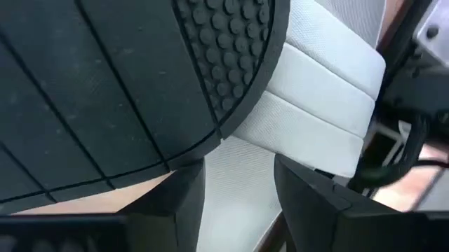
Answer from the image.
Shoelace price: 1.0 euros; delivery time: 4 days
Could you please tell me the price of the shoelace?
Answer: The shoelace costs 1.0 euros.
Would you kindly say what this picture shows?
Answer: It is a close-up of a dark, grooved piece with a bumpy patch beside white padded material, with black gripper jaws at the bottom edge and a blurry background on the right.
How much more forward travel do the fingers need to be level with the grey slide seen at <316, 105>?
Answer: Around 1.9 cm
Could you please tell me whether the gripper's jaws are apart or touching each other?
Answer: The gripper's jaws are apart, with a gap between them.
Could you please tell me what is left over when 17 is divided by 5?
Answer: A remainder of 2
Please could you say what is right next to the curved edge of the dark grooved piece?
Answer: White padded material with seams is right next to it.
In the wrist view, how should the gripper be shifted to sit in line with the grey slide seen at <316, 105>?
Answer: Right by 3.8 cm / up by 2.4 cm
